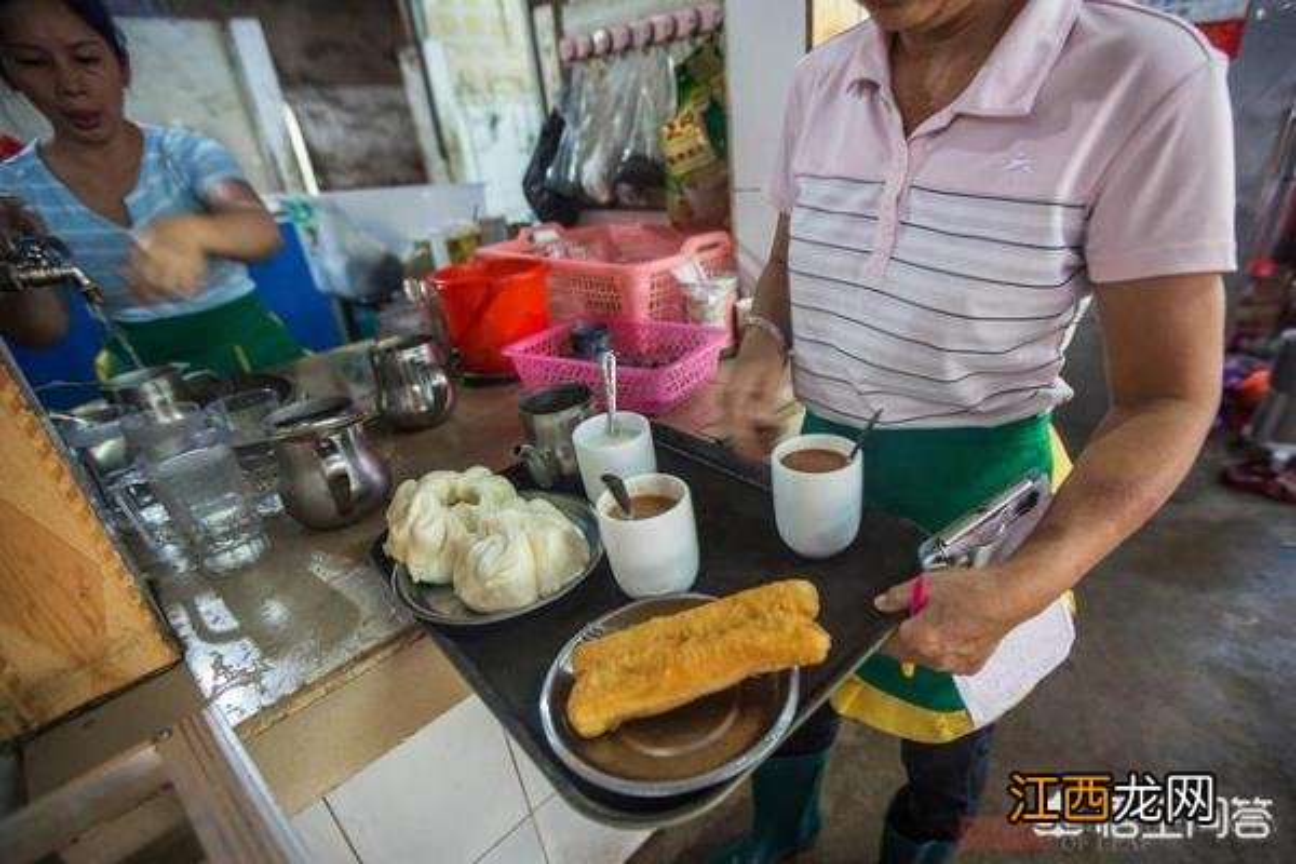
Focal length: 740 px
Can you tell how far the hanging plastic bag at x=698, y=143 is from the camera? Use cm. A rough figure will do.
About 126 cm from the camera.

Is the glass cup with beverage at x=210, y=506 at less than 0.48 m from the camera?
No

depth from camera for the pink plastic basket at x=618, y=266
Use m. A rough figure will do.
1.10 m.

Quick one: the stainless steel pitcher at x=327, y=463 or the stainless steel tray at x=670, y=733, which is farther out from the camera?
I'd go with the stainless steel pitcher.

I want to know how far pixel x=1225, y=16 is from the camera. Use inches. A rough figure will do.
60 in.

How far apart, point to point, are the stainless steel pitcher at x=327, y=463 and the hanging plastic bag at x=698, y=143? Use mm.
approx 845 mm

